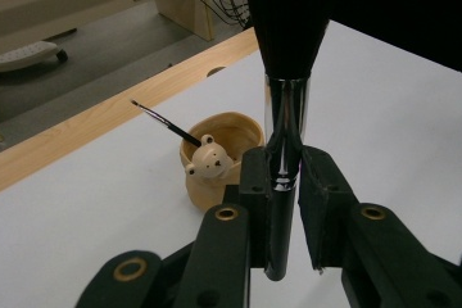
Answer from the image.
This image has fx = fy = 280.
The width across the silver ferrule works out to 11 mm.
Of the silver ferrule and the small makeup brush at pixel [191, 141], the one sitting further away is the small makeup brush.
